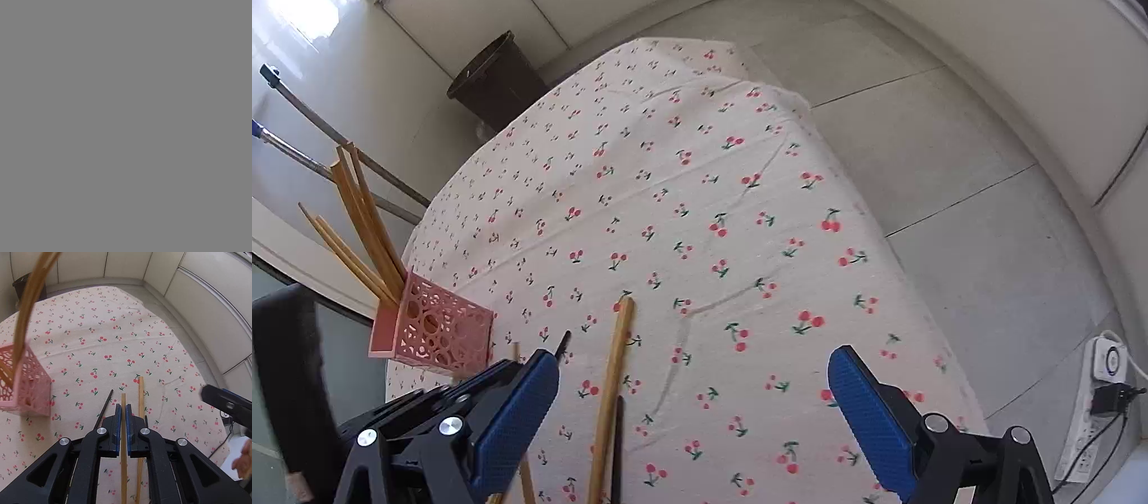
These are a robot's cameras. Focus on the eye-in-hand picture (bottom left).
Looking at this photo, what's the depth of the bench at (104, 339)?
23.5 centimetres
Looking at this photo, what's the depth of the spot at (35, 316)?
22.5 centimetres
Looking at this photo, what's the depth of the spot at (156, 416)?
19.2 centimetres
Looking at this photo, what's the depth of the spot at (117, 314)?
26.9 centimetres
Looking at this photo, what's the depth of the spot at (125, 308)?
29.0 centimetres
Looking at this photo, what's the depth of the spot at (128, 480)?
13.7 centimetres
